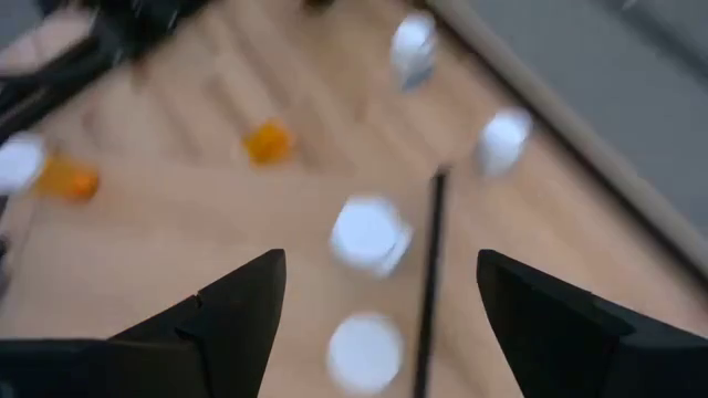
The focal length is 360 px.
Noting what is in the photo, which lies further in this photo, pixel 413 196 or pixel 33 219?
pixel 33 219

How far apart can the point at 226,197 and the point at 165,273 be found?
0.088m

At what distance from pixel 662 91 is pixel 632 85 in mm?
35

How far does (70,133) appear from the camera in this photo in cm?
57.3

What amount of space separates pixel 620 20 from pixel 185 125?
631 millimetres

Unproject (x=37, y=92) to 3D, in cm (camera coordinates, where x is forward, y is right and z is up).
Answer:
(57.9, -51.1, 17.6)

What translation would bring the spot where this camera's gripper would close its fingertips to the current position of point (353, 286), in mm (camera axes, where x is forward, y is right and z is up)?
(188, -9, -53)

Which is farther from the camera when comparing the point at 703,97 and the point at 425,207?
the point at 703,97

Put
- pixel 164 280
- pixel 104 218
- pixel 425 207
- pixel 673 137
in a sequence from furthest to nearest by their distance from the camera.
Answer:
pixel 673 137
pixel 104 218
pixel 164 280
pixel 425 207

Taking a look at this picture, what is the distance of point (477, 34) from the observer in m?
0.487

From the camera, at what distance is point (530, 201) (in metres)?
0.433

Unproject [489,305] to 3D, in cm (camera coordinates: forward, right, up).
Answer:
(9.9, 3.8, -2.9)

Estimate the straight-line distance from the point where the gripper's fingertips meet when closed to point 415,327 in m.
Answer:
0.194

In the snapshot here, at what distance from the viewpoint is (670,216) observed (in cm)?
39.9

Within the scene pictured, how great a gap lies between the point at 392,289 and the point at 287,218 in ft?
0.363

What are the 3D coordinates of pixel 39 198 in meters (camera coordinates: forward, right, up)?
(0.369, -0.324, 0.002)

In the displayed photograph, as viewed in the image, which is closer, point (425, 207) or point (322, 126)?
point (425, 207)

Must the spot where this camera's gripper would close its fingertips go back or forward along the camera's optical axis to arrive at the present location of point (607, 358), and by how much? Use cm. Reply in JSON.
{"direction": "back", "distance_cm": 5.0}

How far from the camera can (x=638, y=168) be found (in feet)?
1.389

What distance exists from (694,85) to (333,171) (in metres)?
0.466

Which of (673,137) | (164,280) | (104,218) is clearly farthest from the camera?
(673,137)

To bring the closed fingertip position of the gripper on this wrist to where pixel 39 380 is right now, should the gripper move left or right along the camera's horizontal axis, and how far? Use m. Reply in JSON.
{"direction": "left", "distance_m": 0.042}

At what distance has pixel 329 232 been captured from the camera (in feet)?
1.023

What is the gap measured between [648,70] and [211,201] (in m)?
0.554

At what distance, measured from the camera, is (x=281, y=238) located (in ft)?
1.042

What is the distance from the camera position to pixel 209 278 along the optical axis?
319 mm

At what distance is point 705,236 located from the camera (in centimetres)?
39.0
